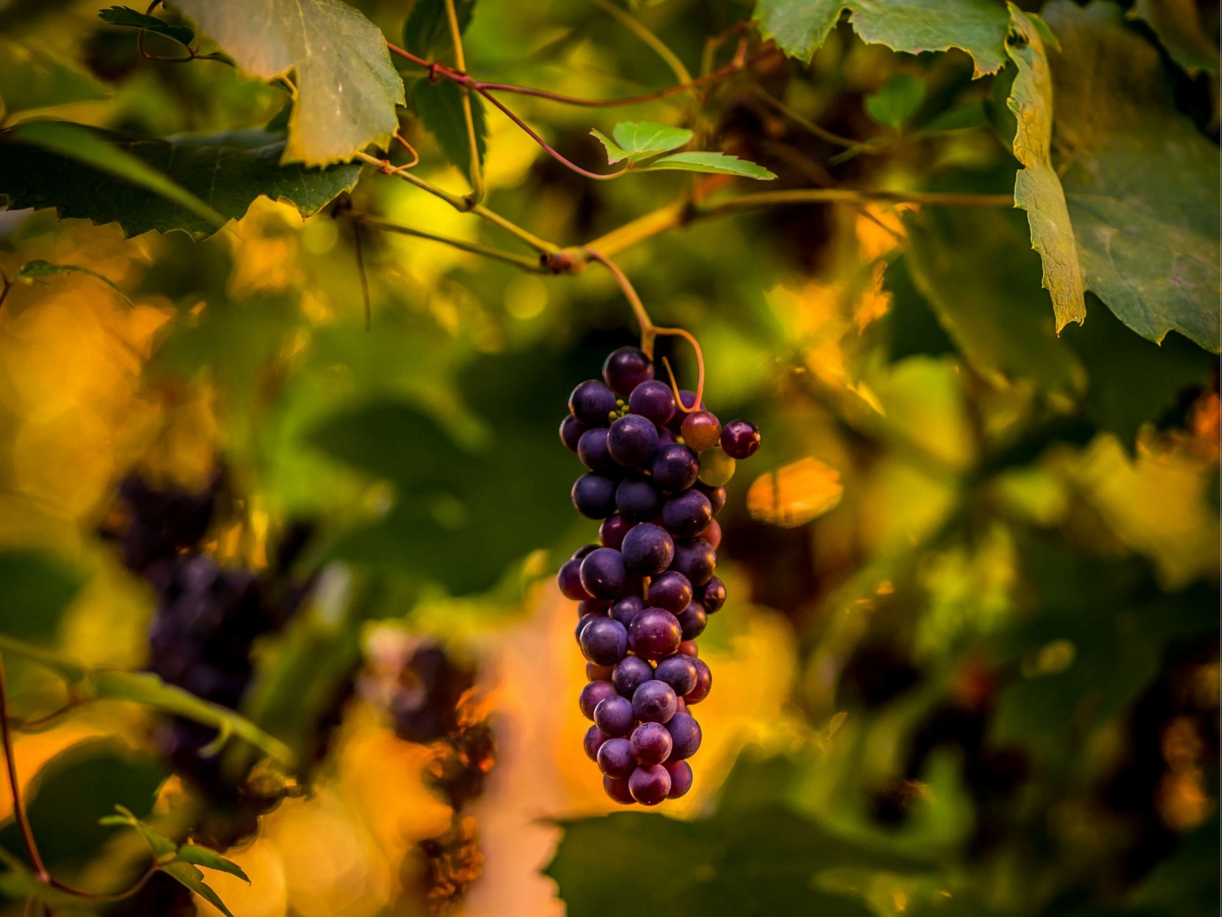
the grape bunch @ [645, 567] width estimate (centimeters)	4.6
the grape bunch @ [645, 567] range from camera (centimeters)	33.9
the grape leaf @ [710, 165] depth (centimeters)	33.5
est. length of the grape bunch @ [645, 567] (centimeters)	13.1
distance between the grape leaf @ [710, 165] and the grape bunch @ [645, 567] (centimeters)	11.7
